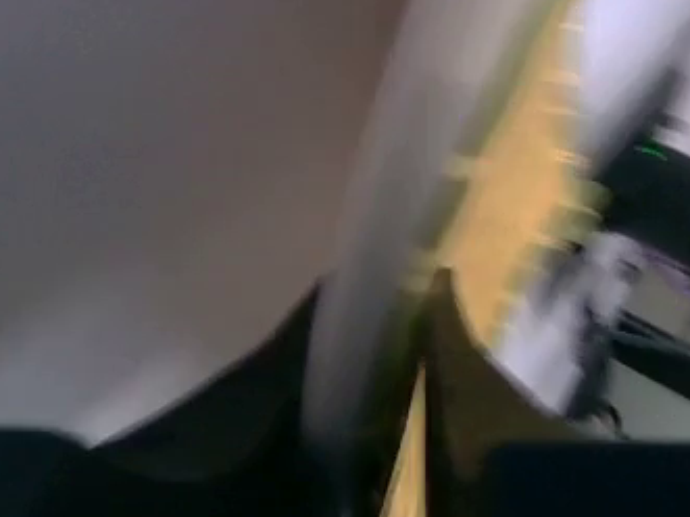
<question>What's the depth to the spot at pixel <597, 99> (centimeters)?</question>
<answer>Approximately 42.1 centimeters</answer>
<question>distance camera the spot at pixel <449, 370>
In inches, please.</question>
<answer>Approximately 3.8 inches</answer>
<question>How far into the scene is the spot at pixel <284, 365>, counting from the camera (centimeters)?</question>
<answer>Approximately 10.0 centimeters</answer>
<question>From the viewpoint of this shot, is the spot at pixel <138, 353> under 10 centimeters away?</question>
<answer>No</answer>
